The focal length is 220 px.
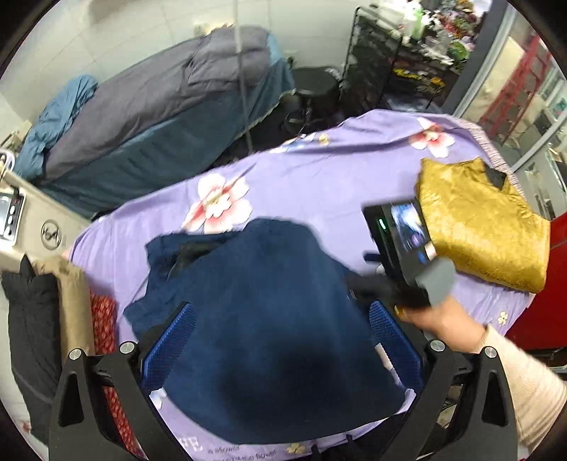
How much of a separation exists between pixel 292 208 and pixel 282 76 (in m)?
0.813

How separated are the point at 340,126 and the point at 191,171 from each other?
0.925 metres

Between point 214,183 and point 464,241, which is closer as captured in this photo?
point 464,241

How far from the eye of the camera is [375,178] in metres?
0.490

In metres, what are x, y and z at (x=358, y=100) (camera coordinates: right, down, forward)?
(0.464, -0.867, 1.110)

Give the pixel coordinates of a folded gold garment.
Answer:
(485,227)

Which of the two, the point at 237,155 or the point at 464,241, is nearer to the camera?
the point at 464,241

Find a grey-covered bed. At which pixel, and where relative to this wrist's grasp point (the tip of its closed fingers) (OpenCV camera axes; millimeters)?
(158, 106), offset (-546, -612, 573)

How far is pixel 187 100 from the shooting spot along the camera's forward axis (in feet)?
2.326

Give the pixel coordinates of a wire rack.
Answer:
(382,52)

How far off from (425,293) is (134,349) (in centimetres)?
22.7

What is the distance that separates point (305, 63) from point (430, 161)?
1.371 m

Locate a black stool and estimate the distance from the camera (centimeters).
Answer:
(315, 85), 99.1 centimeters

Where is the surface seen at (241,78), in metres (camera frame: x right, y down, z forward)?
(-0.167, -0.631, 0.679)

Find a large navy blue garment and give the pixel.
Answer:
(258, 320)

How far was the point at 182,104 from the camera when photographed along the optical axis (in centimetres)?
72.4

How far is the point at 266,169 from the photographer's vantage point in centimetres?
52.8

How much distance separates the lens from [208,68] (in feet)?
2.103

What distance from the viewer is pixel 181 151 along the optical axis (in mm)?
991

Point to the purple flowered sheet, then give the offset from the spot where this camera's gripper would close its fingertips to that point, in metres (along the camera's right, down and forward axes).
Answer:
(318, 178), offset (0.084, -0.183, 0.384)

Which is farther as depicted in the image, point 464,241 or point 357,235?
point 357,235

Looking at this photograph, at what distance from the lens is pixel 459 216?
13.49 inches

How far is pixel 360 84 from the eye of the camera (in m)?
1.011
